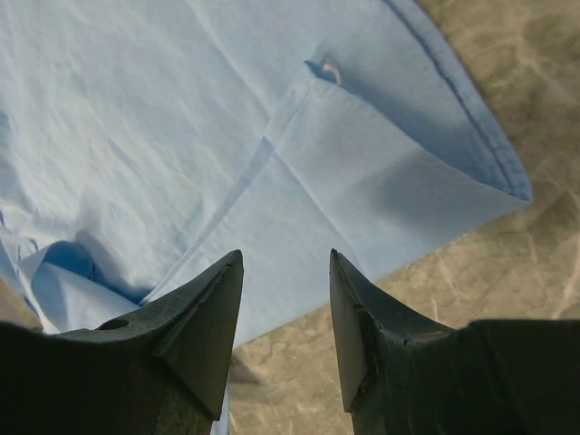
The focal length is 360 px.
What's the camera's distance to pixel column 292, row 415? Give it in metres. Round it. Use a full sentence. The depth of pixel column 292, row 415 is 0.30 m.
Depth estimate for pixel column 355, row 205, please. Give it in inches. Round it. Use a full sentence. Pixel column 355, row 205 appears at a camera distance of 7 in.
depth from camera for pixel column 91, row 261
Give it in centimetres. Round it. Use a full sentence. Pixel column 91, row 261 is at a depth of 34 cm.
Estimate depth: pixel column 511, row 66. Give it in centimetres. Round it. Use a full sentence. Pixel column 511, row 66 has a depth from the camera of 12 cm.
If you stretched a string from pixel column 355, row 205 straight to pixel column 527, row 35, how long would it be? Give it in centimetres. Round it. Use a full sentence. The distance of pixel column 355, row 205 from pixel column 527, row 35 is about 9 cm.
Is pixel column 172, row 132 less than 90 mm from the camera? no
